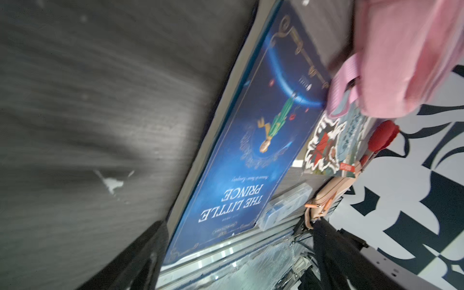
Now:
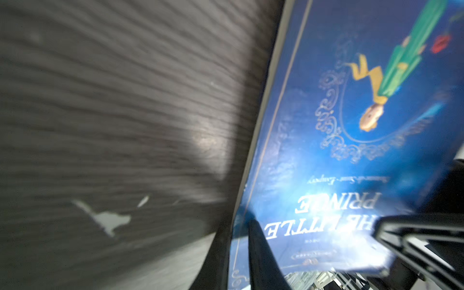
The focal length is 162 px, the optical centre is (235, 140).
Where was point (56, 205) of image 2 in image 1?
[85, 171]
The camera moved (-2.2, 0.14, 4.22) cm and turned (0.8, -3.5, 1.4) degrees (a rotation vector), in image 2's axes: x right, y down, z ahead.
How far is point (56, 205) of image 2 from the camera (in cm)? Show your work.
In image 1: (85, 171)
Lens distortion: small
Corrected for the turn = (85, 171) rotated by (-0.8, 3.5, -1.4) degrees = (103, 175)
Shift in x = 103 - 56 = 47 px
Pixels from centre = 103 - 235 = -132 px
Depth = (focal length * move right - pixels from centre * move ahead) / shift = (162 * (-2.2) - (-132) * 4.22) / 47 = (-356.4 - (-557.04)) / 47 = 200.64 / 47 = 4.3 cm
